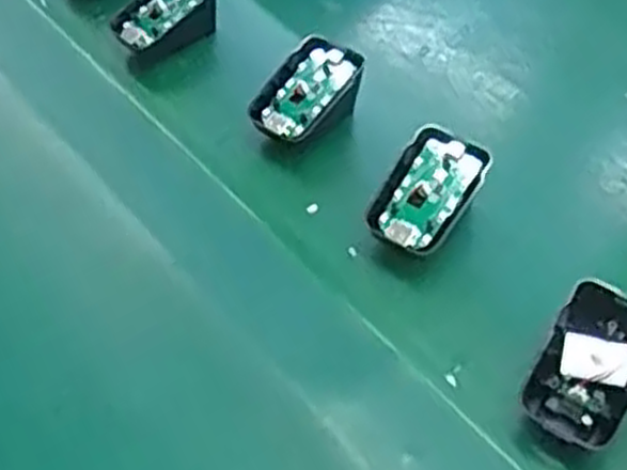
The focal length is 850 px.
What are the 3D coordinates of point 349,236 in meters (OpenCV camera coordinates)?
(0.020, 0.001, 0.460)

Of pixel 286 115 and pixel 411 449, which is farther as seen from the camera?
pixel 286 115

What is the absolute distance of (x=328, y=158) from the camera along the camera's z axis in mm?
508

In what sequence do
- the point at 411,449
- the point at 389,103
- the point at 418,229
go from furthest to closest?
1. the point at 389,103
2. the point at 418,229
3. the point at 411,449

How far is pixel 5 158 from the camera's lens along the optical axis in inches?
18.93

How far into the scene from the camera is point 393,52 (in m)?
0.569

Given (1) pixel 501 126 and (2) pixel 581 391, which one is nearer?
(2) pixel 581 391

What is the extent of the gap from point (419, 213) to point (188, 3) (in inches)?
8.87

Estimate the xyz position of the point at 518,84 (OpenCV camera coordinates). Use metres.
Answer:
(0.133, -0.097, 0.549)

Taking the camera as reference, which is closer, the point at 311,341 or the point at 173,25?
the point at 311,341

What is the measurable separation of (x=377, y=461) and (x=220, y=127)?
0.770 feet

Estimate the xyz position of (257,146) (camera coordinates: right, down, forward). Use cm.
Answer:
(-3.3, -5.3, 50.9)

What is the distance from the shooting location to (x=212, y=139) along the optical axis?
0.515m

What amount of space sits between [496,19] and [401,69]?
9.8 cm

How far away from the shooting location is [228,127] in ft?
1.684

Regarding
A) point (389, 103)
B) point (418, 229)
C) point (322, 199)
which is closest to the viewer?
point (418, 229)

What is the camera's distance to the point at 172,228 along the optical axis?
1.558ft

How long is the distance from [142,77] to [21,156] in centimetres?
11.2

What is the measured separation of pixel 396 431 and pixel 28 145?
0.264 m

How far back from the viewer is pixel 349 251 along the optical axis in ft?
1.491

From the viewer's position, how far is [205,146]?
514 mm

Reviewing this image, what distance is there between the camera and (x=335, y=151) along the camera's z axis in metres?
0.511
